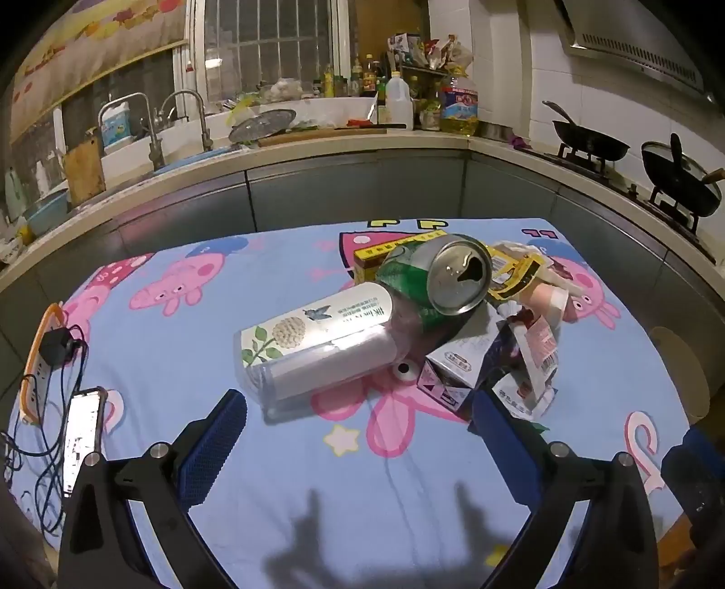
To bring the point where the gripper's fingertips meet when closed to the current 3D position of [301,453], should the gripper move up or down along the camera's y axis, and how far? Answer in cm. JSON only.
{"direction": "down", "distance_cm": 8.0}

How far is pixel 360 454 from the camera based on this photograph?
198mm

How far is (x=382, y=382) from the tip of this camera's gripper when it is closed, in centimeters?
11.9

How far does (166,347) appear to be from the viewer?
0.908 ft

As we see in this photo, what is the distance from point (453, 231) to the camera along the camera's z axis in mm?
455

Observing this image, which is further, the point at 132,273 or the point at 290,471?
the point at 132,273

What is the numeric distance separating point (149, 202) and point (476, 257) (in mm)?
751

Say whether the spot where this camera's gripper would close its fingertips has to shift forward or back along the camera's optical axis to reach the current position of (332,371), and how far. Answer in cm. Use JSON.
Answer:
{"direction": "forward", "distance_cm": 7.0}

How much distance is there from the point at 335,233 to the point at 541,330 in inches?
14.00

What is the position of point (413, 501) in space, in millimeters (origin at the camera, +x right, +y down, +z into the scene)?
(42, 141, 168)

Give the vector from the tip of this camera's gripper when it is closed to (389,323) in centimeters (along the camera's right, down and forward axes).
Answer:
(2.3, -2.6, 7.0)

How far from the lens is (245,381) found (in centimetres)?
19.0

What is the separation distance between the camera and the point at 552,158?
63.2cm

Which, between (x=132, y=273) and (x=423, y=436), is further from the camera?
(x=132, y=273)

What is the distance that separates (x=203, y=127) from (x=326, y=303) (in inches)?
40.97

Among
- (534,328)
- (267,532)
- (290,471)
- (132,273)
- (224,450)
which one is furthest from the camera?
(132,273)

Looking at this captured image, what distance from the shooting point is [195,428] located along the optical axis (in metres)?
0.079

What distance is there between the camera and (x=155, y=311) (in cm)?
32.7

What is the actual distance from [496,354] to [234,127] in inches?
47.88

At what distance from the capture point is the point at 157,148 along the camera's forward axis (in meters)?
0.682

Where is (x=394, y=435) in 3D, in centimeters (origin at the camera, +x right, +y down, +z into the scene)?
(3.0, 10.1, 20.8)

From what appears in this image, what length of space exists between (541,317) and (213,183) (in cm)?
73.6

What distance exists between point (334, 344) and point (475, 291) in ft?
0.363

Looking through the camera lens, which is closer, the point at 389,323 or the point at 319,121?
the point at 389,323

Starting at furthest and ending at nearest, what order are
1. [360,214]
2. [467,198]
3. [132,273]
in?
[467,198]
[360,214]
[132,273]

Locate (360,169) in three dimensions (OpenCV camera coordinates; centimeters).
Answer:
(0.6, -42.0, 74.7)

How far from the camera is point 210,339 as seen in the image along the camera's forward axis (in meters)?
0.287
